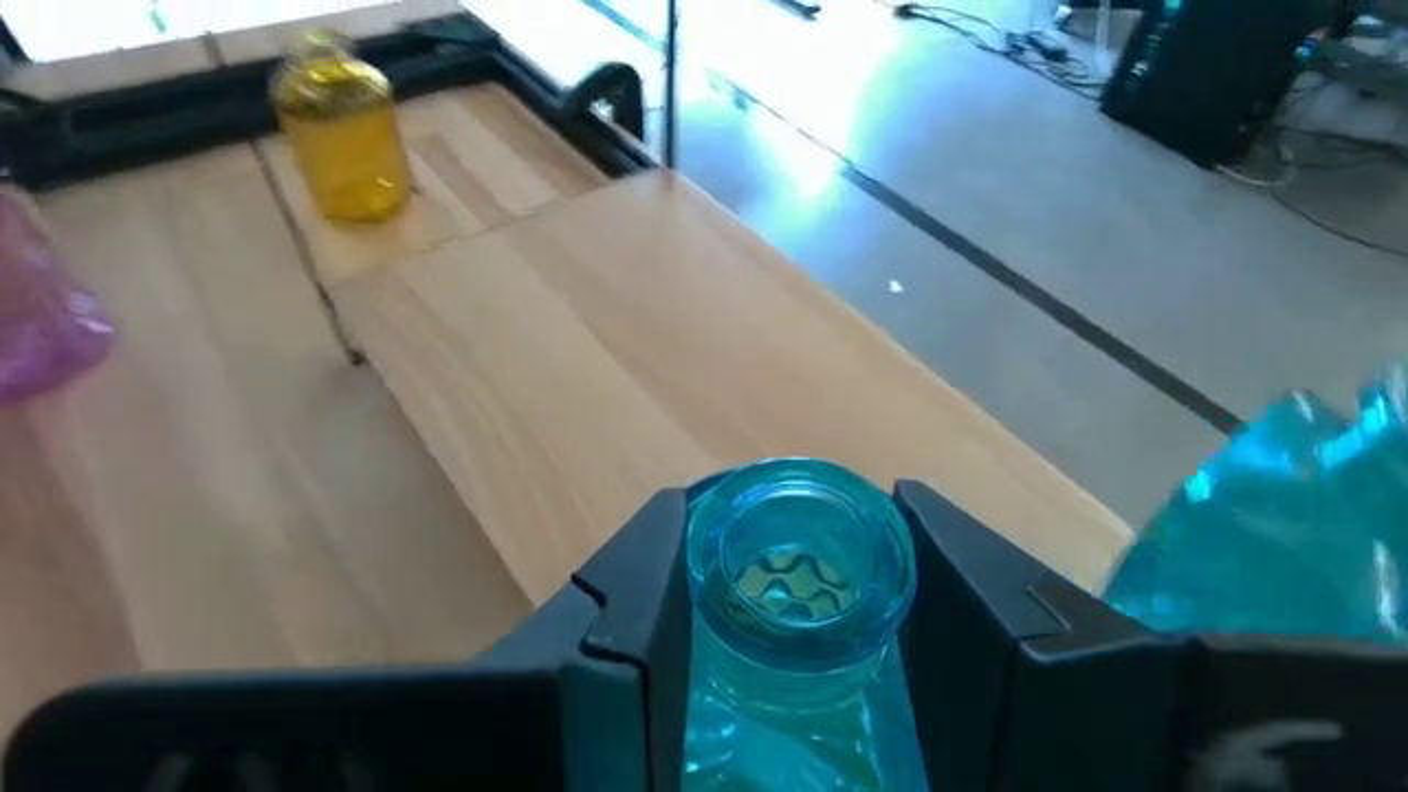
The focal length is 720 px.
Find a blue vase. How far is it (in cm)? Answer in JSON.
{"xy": [799, 551], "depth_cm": 9.6}
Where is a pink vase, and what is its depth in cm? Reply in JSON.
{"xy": [56, 328], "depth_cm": 33.1}
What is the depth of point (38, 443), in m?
0.32
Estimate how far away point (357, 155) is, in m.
0.41
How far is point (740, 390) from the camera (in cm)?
31.4
